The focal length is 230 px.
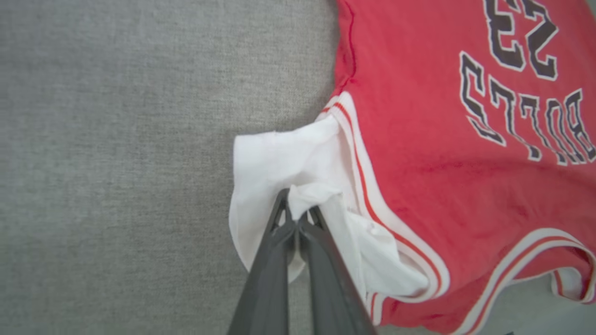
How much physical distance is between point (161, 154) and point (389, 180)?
13.0 cm

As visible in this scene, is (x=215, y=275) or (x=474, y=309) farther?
(x=474, y=309)

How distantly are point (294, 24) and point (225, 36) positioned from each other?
0.135ft

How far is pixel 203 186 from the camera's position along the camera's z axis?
0.116 metres

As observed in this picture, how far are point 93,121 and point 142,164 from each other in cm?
3.1

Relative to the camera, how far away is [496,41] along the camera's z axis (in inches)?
6.79

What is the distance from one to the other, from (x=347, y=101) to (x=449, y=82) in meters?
0.084

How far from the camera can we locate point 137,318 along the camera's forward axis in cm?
10.7

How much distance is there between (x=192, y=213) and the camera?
0.376 feet

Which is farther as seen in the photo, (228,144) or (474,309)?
(474,309)

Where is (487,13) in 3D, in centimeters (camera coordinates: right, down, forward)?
(15.1, -11.8, 17.1)

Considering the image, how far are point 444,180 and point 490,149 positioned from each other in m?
0.043

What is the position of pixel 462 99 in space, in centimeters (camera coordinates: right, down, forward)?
(11.8, -4.5, 16.0)

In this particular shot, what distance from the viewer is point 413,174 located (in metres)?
0.147

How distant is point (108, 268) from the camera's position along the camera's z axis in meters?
0.105

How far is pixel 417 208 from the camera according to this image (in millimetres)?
145

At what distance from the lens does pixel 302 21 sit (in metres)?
0.134

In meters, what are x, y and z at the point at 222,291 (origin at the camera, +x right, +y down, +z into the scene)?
(-0.039, 0.068, 0.117)

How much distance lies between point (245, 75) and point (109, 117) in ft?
0.231

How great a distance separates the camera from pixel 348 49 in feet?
0.447
